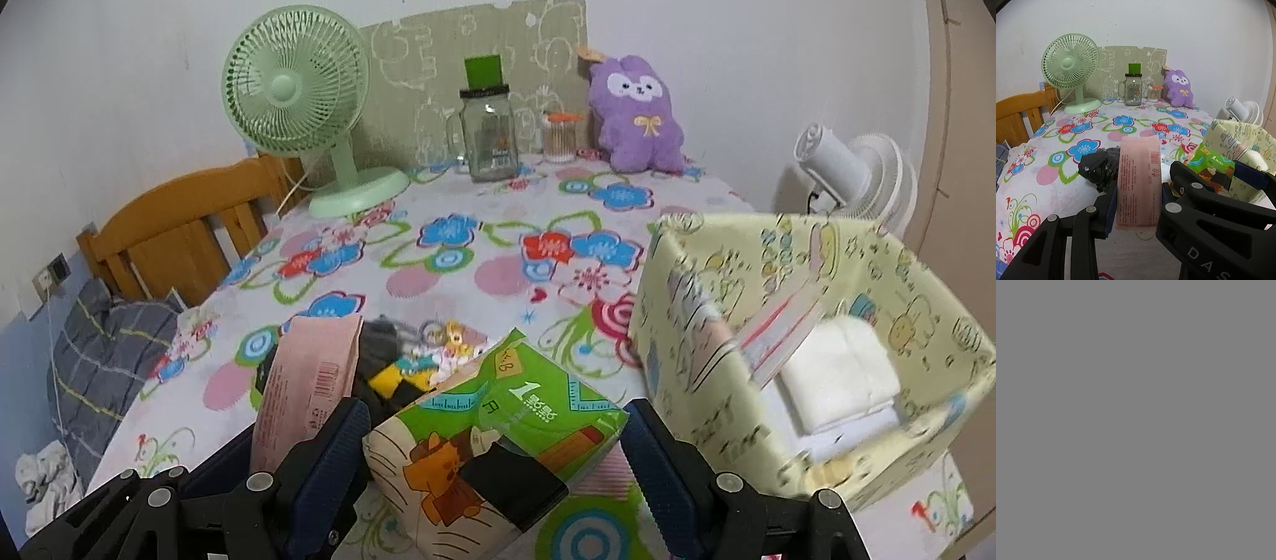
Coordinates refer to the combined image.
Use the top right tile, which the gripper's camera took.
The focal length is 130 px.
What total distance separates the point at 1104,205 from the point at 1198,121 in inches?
18.59

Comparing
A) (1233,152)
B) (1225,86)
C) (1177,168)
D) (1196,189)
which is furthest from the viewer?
(1225,86)

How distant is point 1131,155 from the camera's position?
4.80 inches

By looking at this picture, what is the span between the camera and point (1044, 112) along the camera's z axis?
0.61 meters

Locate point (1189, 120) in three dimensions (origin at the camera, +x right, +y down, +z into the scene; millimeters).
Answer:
(193, -71, 451)

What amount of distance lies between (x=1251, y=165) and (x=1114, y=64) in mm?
658

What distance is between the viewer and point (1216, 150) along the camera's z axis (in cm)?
20.3

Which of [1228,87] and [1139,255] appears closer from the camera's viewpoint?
[1139,255]

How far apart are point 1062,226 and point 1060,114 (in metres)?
0.54

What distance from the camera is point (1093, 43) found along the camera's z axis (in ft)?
1.13

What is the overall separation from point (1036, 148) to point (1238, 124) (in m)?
0.50

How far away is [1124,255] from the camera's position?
115mm

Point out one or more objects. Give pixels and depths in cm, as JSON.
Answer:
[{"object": "black crumpled bag", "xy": [1099, 170], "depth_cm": 17.9}, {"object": "pink pack", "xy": [1139, 183], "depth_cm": 10.7}]

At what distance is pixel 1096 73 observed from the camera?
58.2cm

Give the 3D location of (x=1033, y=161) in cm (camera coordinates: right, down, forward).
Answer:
(-24.9, 4.5, 24.9)

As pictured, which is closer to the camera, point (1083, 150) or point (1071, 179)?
point (1071, 179)

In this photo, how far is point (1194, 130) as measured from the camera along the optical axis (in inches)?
15.32
